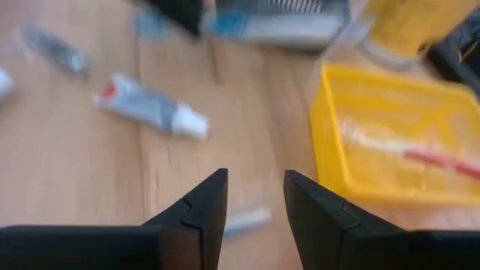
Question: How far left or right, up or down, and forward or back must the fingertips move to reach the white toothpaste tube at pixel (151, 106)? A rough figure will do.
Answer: Left by 8 centimetres, up by 1 centimetre and forward by 10 centimetres.

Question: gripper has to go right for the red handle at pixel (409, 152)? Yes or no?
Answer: Yes.

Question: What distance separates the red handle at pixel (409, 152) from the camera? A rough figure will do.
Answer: ~20 centimetres.

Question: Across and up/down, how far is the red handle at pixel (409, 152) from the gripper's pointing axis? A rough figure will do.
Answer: In gripper coordinates, pointing the fingers straight at the red handle at pixel (409, 152) calls for a shift of 13 centimetres right and 3 centimetres down.

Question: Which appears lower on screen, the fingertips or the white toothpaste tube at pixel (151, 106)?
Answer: The fingertips are lower in the frame.

